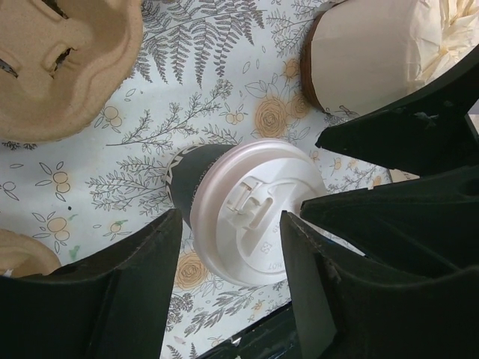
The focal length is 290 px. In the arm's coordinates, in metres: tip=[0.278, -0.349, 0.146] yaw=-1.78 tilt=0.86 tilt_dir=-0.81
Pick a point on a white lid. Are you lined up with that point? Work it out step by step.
White lid: at (263, 179)
Spot straight below the gripper: (225, 215)
Gap right in the image ≈ 0.021 m
Gap up in the image ≈ 0.019 m
Image right, in the arm's axes = (cos(yaw), sin(yaw)) = (cos(-1.78), sin(-1.78)) = (-0.208, -0.978)
Image up, in the arm's axes = (-sin(yaw), cos(yaw)) = (0.978, -0.208)
Move = gap right × image right + gap up × image up = 0.021 × (-0.208, -0.978) + 0.019 × (0.978, -0.208) = (0.014, -0.024) m
Goal = tip + move = (0.278, -0.349) + (0.014, -0.024) = (0.292, -0.373) m
Length of the move = √(0.014² + (-0.024)²) = 0.028 m
Lined up (within 0.02 m)? 0.028 ≥ 0.02, so no
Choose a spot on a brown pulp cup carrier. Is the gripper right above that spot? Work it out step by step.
Brown pulp cup carrier: at (69, 51)
Spot straight below the gripper: (225, 215)
Gap right in the image ≈ -0.058 m
Gap up in the image ≈ 0.091 m
Image right, in the arm's axes = (cos(yaw), sin(yaw)) = (cos(-1.78), sin(-1.78)) = (-0.208, -0.978)
Image up, in the arm's axes = (-sin(yaw), cos(yaw)) = (0.978, -0.208)
Move = gap right × image right + gap up × image up = -0.058 × (-0.208, -0.978) + 0.091 × (0.978, -0.208) = (0.101, 0.038) m
Goal = tip + move = (0.278, -0.349) + (0.101, 0.038) = (0.379, -0.311) m
Length of the move = √(0.101² + 0.038²) = 0.108 m
Lined up (within 0.02 m)? 0.108 ≥ 0.02, so no
